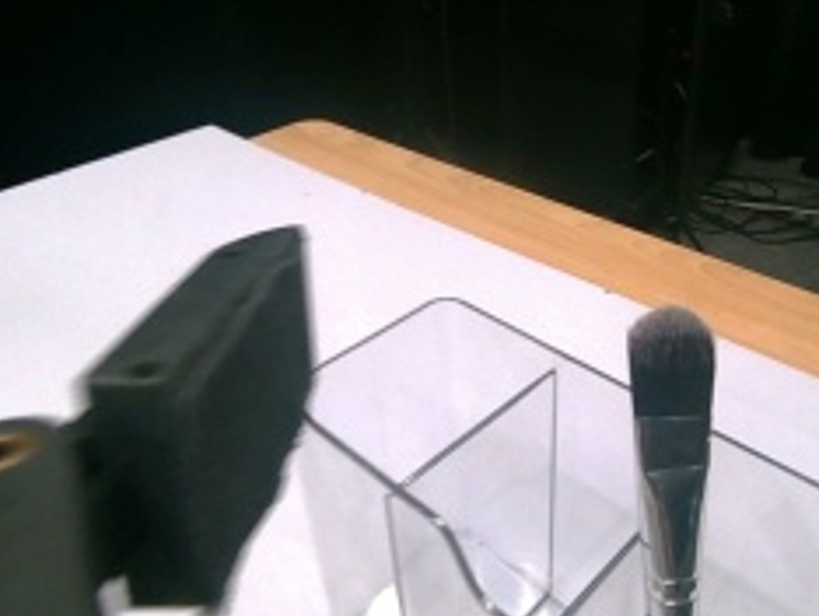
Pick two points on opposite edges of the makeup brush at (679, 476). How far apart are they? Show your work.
Physical size ≈ 1.5 cm
Endpoints: (638, 476), (705, 476)
Size in pixels = 705 - 638 = 67 px
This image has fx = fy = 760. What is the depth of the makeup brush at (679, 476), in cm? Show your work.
Distance = focal length * physical size / size in pixels = 760 * 1.5 / 67 = 17.0 cm
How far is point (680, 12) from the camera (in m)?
1.60
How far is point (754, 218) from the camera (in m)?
1.93
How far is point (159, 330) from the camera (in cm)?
7.0
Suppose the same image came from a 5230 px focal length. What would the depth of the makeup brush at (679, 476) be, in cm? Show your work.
Distance = focal length * physical size / size in pixels = 5230 * 1.5 / 67 = 117.1 cm
